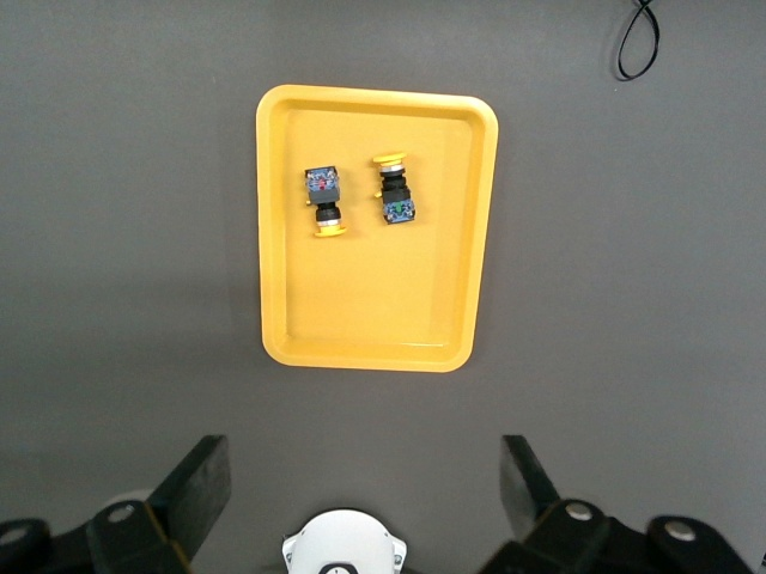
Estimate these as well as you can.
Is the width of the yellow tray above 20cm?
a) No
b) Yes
b
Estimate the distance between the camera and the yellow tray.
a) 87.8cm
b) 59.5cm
b
